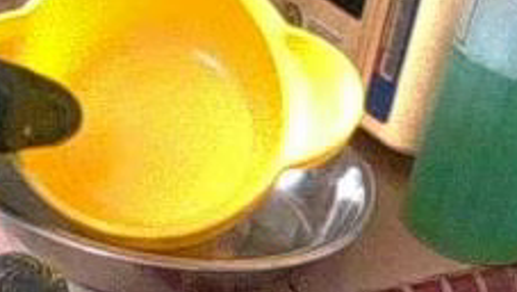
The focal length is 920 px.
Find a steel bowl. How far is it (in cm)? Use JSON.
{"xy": [313, 215], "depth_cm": 36.2}
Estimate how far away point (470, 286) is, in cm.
37.6
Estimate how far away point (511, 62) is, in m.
0.345
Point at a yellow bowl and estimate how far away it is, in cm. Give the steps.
Location: (210, 96)
Opposite edges: (23, 171), (284, 20)
Size in the image = √((284 - 23)² + (171 - 20)²) = 302 px
Real size ≈ 10.5 cm
Depth = focal length · real size / size in the image = 920 · 10.5 / 302 = 32.0 cm
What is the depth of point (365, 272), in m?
0.364
